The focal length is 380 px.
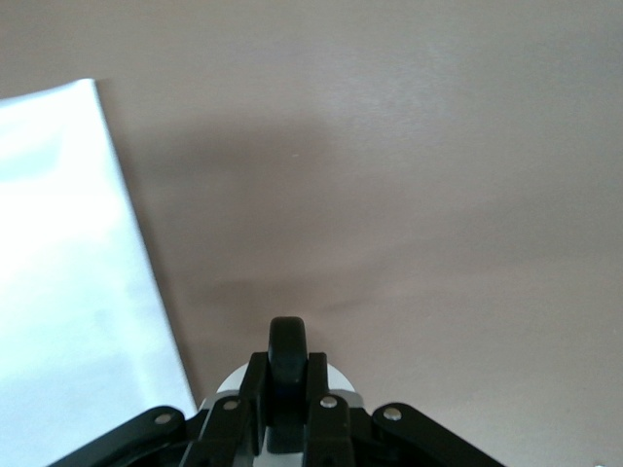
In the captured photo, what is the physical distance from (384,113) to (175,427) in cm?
19.3

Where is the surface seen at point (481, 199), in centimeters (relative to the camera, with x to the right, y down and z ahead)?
(10.7, -2.3, 24.0)

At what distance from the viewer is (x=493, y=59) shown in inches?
8.58

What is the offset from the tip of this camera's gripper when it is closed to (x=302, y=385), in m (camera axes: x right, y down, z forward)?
(0.007, -0.005, -0.027)

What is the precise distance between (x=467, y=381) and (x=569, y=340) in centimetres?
7.8

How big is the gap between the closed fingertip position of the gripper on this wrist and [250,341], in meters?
0.106

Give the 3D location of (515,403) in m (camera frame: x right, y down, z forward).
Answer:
(0.152, 0.127, 0.282)

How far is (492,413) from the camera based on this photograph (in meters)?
0.283

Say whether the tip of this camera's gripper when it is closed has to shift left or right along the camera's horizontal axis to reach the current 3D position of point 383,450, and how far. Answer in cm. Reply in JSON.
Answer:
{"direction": "right", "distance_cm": 3.0}

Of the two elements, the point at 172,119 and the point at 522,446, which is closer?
the point at 172,119

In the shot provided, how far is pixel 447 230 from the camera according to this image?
0.803 feet

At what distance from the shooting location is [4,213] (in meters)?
0.234

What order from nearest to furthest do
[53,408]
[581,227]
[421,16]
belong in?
[421,16]
[581,227]
[53,408]

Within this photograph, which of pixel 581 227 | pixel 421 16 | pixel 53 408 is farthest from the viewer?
pixel 53 408

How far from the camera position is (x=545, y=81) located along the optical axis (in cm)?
22.1

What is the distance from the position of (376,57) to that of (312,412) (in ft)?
0.625

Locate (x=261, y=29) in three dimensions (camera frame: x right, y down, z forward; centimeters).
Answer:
(-3.0, -11.6, 21.1)

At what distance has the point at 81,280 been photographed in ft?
0.810

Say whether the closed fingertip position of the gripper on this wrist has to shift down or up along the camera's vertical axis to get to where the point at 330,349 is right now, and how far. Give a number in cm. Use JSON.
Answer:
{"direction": "down", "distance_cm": 2.1}

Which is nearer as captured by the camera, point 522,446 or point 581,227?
point 581,227

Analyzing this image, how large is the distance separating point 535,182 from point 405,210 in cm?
8.4

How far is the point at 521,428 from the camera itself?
0.945ft

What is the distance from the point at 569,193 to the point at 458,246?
0.254ft

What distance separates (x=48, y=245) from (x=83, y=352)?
0.079 meters

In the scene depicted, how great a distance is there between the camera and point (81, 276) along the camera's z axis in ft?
0.808

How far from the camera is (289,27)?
0.211 metres

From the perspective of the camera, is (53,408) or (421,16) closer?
(421,16)
